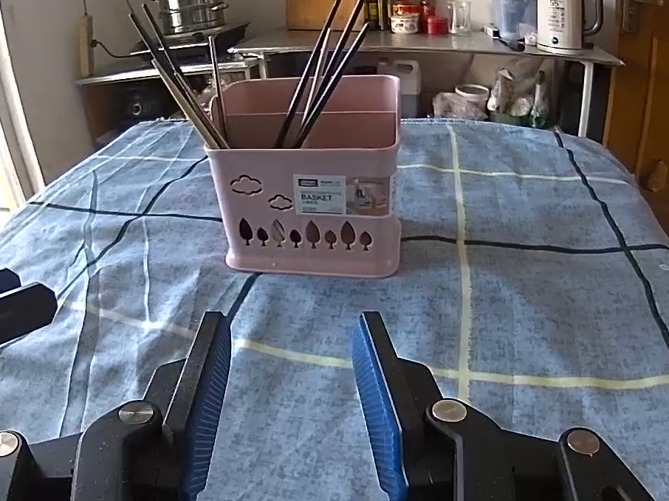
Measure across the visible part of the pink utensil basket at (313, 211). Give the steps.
Real span ≈ 13.8 cm
Edge pixels: (213, 177), (394, 176)
Span in the image = √((394 - 213)² + (177 - 176)²) = 181 px
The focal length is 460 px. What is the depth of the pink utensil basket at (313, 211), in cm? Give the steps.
Distance = focal length · real span / span in the image = 460 · 13.8 / 181 = 35.1 cm
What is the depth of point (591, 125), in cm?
115.3
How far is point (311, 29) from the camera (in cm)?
163.1
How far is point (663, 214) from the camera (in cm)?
124.2
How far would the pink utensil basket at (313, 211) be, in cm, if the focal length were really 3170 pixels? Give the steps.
Distance = focal length · real span / span in the image = 3170 · 13.8 / 181 = 241.7 cm
